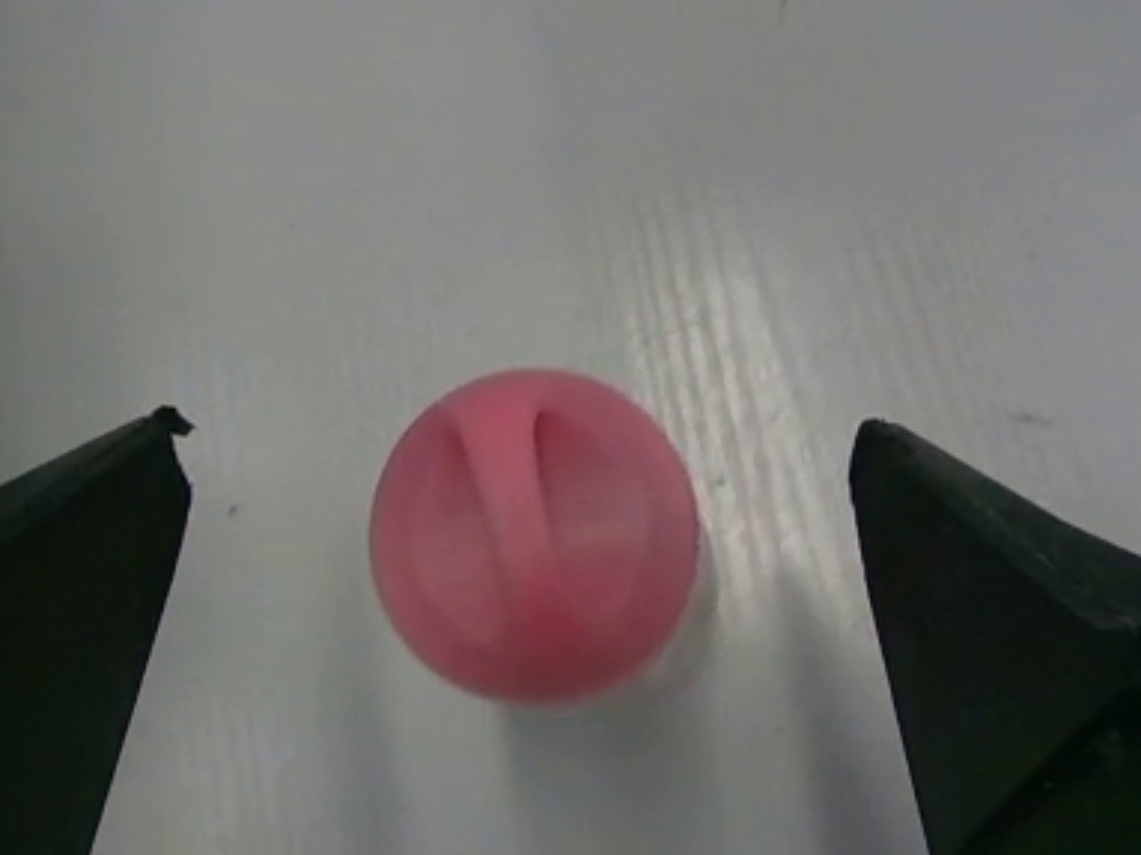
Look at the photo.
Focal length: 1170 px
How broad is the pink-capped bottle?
0.041 m
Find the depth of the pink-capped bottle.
0.133 m
